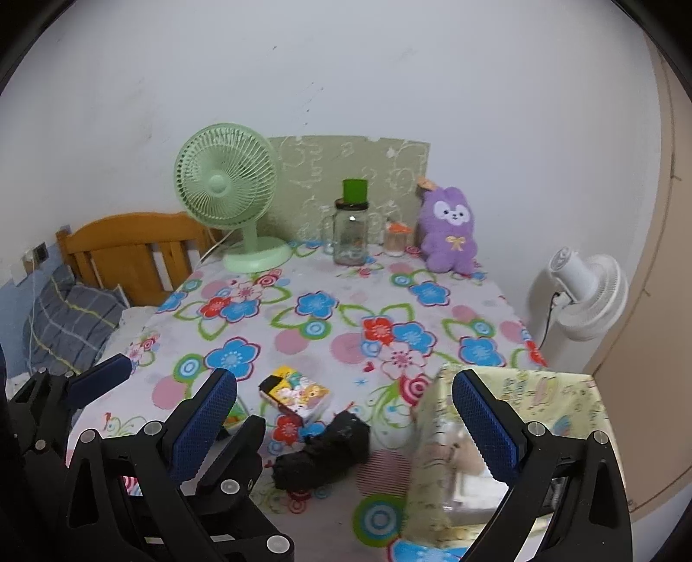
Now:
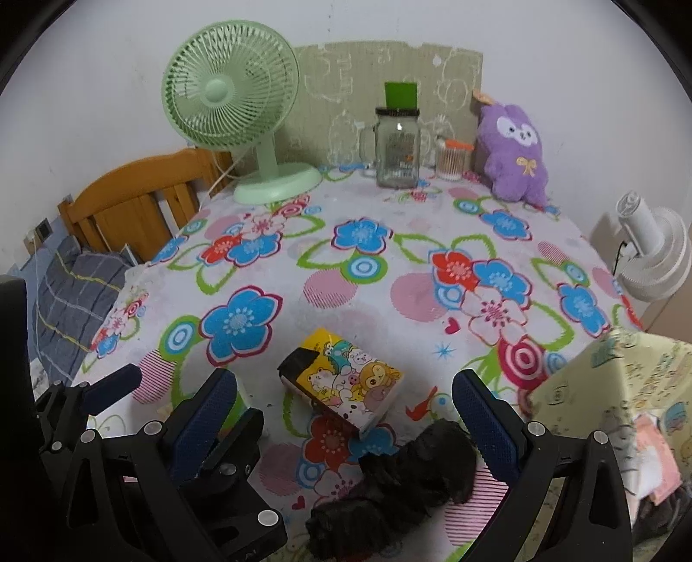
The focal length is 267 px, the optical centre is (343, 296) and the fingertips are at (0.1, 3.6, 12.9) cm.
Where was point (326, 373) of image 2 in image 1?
[286, 389]
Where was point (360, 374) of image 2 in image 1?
[305, 390]
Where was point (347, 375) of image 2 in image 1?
[298, 390]
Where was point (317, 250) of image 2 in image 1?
[285, 315]
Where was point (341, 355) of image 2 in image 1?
[295, 380]
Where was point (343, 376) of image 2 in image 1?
[296, 391]
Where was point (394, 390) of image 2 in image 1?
[324, 400]
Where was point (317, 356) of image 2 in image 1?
[281, 380]
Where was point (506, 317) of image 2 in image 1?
[409, 362]
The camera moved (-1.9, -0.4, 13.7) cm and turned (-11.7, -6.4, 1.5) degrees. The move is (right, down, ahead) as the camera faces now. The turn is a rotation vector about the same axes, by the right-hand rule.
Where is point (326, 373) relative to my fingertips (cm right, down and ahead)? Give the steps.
Match in image 1: (286, 389)
Lens distortion: too large to triangulate
Depth ~ 16.8 cm
Right of the camera ~ -1.1 cm
Down from the camera ~ 5.0 cm
Offset = (right, down, depth) - fingertips = (-1.1, 5.0, 16.8) - (0.1, 3.6, 12.9) = (-1.2, 1.4, 3.9) cm
Between the fingers? no
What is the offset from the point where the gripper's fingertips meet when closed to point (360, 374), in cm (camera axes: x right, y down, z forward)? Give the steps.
Match in image 1: (305, 390)
Lens distortion: too large to triangulate
Depth ~ 16.4 cm
Right of the camera = (x - centre x) * depth / focal length = (360 - 343) * 16.4 / 267 = 1.0 cm
Down from the camera = (y - centre y) * depth / focal length = (374 - 296) * 16.4 / 267 = 4.8 cm
Offset = (right, down, depth) - fingertips = (1.0, 4.8, 16.4) - (0.1, 3.6, 12.9) = (0.9, 1.2, 3.5) cm
Between the fingers? no
